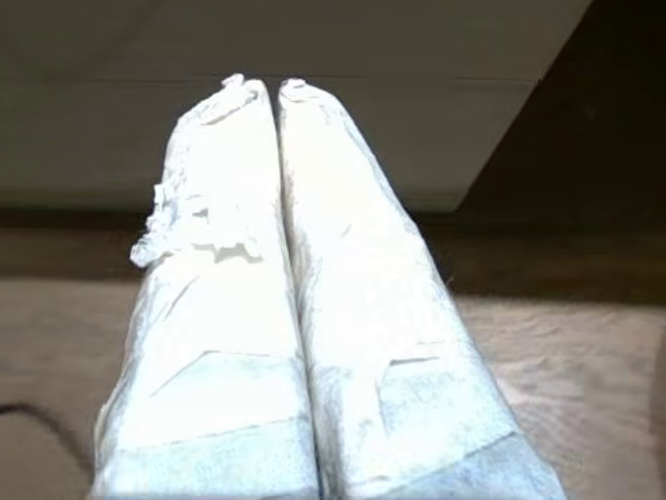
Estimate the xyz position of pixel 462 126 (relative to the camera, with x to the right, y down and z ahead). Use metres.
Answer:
(0.097, -0.097, 0.693)

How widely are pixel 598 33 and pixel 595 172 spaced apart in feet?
0.59

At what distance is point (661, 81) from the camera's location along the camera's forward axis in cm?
103.5

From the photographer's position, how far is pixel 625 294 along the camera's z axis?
0.95 m

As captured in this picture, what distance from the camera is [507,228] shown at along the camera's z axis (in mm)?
960

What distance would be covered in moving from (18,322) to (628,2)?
78.9 centimetres

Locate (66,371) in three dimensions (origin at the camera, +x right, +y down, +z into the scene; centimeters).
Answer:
(-27.2, 12.3, 87.2)

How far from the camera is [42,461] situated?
0.84 m

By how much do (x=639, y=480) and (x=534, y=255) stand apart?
0.23 meters

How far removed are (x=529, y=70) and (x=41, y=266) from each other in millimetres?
548

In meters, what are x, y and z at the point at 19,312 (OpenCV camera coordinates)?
(-0.328, 0.066, 0.885)

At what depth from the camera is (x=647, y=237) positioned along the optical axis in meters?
0.97

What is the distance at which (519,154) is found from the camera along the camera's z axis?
98.8 cm

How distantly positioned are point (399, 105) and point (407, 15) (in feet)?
0.39

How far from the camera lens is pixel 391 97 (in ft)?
2.11

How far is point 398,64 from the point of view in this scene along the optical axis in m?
0.60

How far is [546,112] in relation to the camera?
3.310 ft

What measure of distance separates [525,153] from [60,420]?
1.860 feet
